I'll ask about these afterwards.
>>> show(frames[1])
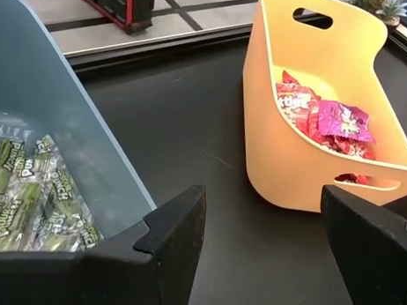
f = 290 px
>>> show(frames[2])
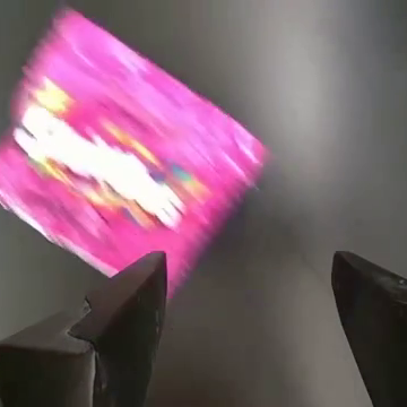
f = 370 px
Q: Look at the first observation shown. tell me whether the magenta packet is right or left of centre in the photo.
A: Right
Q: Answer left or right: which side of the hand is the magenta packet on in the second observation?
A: Left
